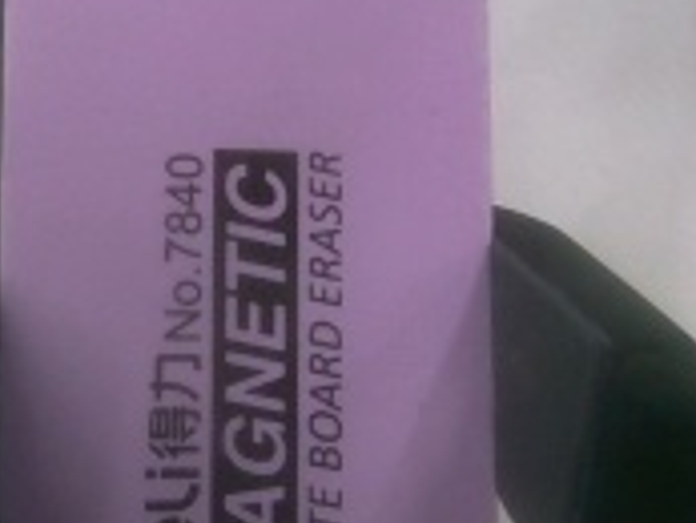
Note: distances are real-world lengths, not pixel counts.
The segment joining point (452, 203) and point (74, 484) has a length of 2in.
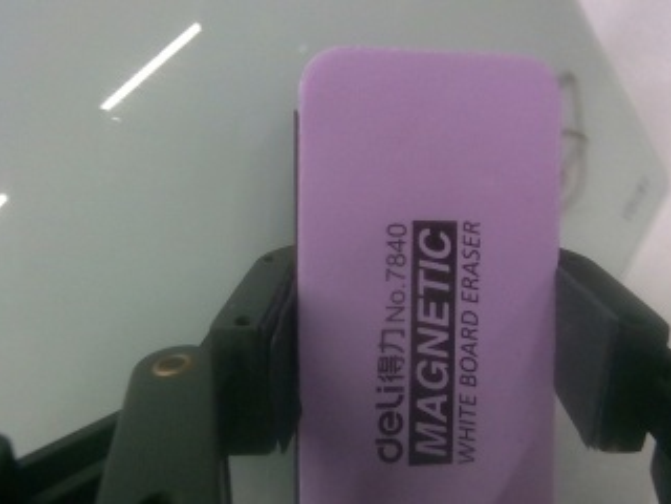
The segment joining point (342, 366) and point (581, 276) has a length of 2in.
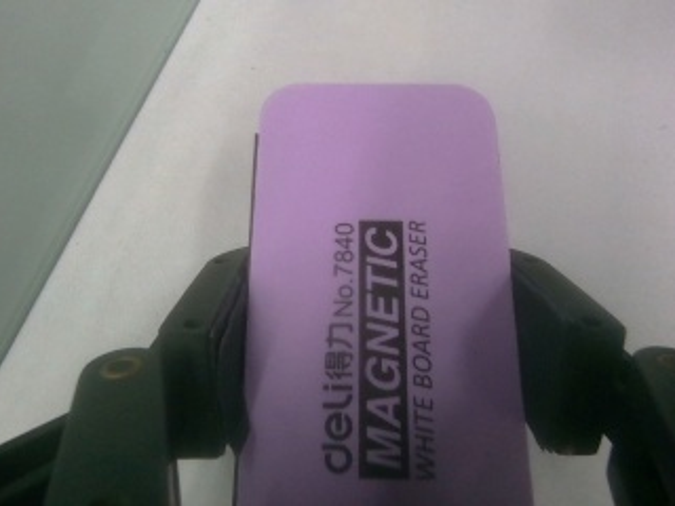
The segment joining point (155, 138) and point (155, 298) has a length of 2in.
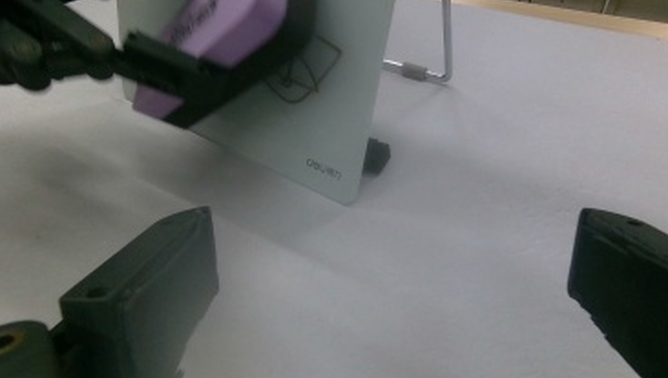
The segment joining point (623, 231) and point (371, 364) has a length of 4in.
